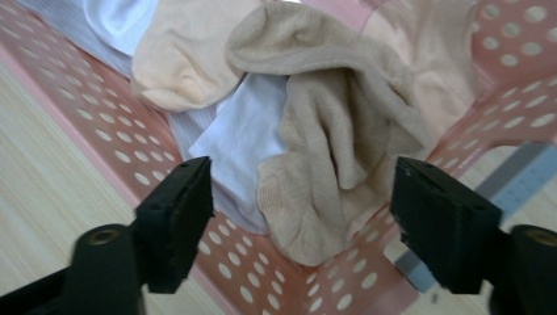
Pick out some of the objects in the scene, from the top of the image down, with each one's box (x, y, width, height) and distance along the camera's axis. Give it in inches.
- pink plastic laundry basket: [0, 0, 557, 314]; 6.3 in
- beige sock: [131, 0, 133, 112]; 7.3 in
- beige sock: [363, 0, 118, 139]; 7.1 in
- white cloth: [17, 0, 114, 77]; 7.8 in
- beige sock: [229, 3, 202, 262]; 6.8 in
- white cloth: [189, 74, 97, 160]; 7.1 in
- white cloth: [167, 101, 58, 59]; 7.9 in

